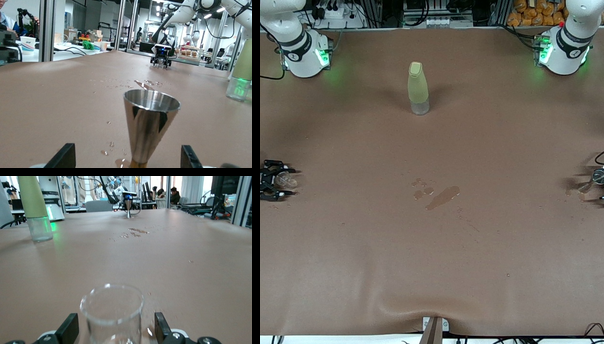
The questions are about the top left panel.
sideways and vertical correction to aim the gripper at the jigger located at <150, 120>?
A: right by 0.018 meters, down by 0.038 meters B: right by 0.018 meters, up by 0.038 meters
B
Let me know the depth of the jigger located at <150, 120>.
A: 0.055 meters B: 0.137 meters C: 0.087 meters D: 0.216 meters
B
